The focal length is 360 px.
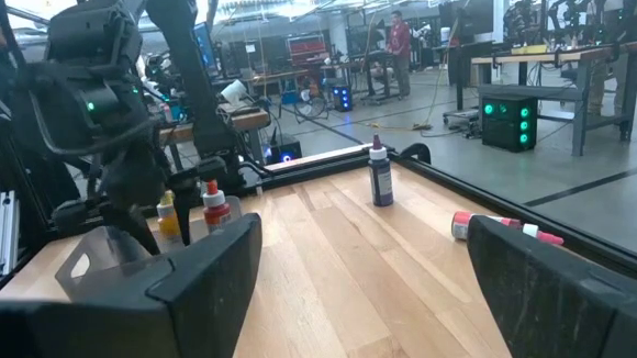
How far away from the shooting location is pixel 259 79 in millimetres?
4366

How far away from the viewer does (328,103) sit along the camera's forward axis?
15.577 feet

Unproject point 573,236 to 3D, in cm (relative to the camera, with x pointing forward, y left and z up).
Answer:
(39.2, -29.2, -6.6)

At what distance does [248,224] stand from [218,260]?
2.1 cm

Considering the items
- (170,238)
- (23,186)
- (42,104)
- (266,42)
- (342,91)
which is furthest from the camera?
(342,91)

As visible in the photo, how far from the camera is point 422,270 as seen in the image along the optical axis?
1.347 feet

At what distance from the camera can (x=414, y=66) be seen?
4653 mm

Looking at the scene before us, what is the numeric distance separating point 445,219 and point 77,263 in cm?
47.9

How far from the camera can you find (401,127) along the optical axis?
12.262ft

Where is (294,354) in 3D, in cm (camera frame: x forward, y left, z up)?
(32.7, 2.1, -16.1)

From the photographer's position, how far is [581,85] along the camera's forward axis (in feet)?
8.78

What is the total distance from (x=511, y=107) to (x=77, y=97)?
3329 mm

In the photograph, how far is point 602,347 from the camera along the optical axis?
5.9 centimetres

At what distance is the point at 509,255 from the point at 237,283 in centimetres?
6.7

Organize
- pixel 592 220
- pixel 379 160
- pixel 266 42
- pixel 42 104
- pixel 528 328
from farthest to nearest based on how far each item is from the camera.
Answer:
1. pixel 266 42
2. pixel 592 220
3. pixel 379 160
4. pixel 42 104
5. pixel 528 328

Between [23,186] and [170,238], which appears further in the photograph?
[23,186]

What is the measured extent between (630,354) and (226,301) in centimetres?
7.6

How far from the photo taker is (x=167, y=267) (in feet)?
0.24

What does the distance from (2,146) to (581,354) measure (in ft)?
2.70

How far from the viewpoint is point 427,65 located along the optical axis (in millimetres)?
4647

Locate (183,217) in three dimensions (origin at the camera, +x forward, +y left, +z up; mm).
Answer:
(429, 160, -46)

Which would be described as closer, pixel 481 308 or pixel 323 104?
pixel 481 308

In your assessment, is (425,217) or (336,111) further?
(336,111)
